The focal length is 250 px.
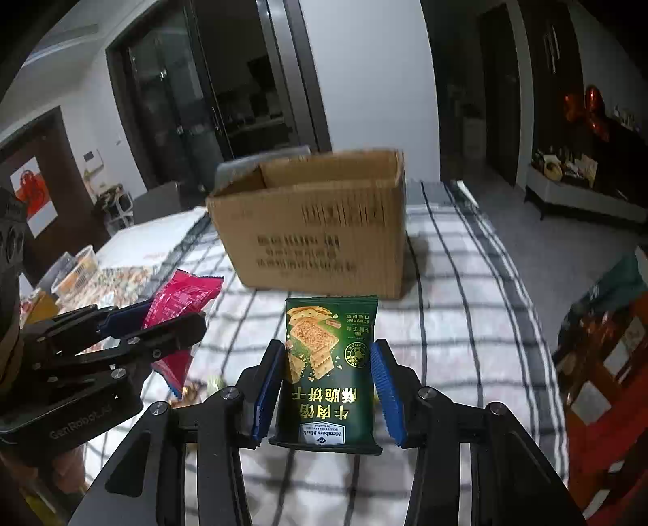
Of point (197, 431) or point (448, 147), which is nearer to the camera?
point (197, 431)

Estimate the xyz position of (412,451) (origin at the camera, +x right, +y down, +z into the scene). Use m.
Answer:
(0.074, 0.151, 0.170)

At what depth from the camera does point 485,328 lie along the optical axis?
243mm

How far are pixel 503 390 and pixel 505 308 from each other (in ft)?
0.370

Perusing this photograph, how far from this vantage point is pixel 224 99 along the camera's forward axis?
2782 mm

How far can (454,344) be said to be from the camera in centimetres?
24.0

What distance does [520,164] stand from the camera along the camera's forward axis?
1730 millimetres

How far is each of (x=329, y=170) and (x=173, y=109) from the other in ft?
5.725

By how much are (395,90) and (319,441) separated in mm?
1367

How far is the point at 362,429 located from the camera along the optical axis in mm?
95

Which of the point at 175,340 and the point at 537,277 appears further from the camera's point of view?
the point at 537,277

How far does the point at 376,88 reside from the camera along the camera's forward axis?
961mm

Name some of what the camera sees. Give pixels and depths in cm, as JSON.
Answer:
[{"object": "green cracker packet", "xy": [330, 364], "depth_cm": 11.3}, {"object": "box", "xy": [320, 227], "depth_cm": 25.2}, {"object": "pink packet", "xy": [182, 300], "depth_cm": 13.2}]

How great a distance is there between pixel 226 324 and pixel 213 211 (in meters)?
0.154

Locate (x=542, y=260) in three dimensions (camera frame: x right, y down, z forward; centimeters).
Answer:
(142.4, -12.3, 120.4)

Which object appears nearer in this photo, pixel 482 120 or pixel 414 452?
pixel 414 452

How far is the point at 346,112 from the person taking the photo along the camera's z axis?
108.4 cm

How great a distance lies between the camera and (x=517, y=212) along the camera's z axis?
5.398 ft
